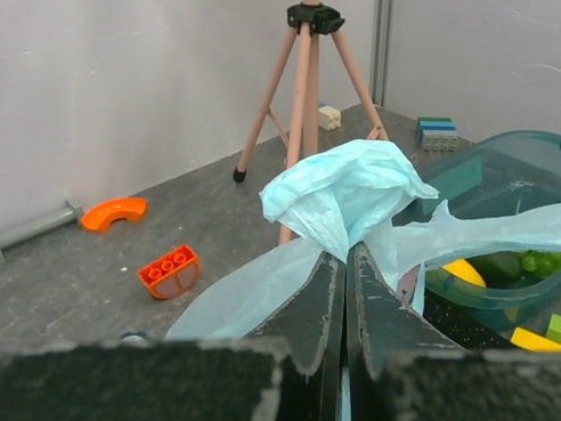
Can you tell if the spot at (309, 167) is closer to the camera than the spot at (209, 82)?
Yep.
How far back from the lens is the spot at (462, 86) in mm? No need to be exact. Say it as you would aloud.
Nine hundred twenty millimetres.
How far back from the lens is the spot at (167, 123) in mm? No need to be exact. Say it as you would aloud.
Seven hundred eighty-eight millimetres.
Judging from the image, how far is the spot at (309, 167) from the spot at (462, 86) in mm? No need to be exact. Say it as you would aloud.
Eight hundred ninety-eight millimetres.
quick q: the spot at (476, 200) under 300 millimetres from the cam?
Nope.
